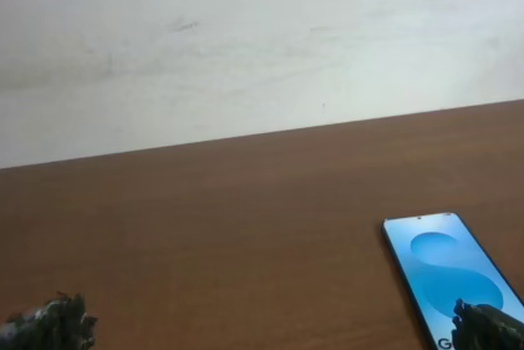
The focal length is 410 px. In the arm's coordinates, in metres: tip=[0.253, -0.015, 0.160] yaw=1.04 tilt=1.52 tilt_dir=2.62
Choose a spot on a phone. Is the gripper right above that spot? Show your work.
Phone: at (449, 272)
Where the gripper would land: below the picture
Offset right in the picture ≈ 0.122 m
Offset up in the picture ≈ 0.186 m
Picture right, in the arm's axes = (cos(yaw), sin(yaw)) = (cos(1.04), sin(1.04)) = (0.506, 0.862)
Picture up, in the arm's axes = (-sin(yaw), cos(yaw)) = (-0.862, 0.506)
Move = offset right × picture right + offset up × picture up = 0.122 × (0.506, 0.862) + 0.186 × (-0.862, 0.506) = (-0.099, 0.199) m
New position = tip + move = (0.253, -0.015) + (-0.099, 0.199) = (0.154, 0.184) m
Distance to move = √((-0.099)² + 0.199²) = 0.222 m
Lined up (within 0.02 m)? 0.222 ≥ 0.02, so no
